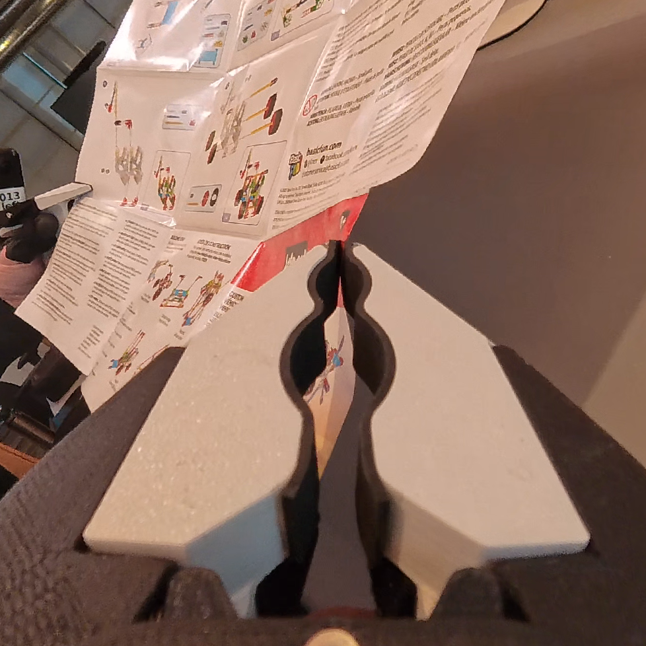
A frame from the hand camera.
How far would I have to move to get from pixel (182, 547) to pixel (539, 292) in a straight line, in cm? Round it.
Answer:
25cm
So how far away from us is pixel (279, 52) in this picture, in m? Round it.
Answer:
0.28m
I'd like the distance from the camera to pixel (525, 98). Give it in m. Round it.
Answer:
0.38m
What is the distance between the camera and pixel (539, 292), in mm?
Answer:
271mm
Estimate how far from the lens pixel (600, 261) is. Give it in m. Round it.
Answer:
0.25m
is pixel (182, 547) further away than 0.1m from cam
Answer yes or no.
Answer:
No
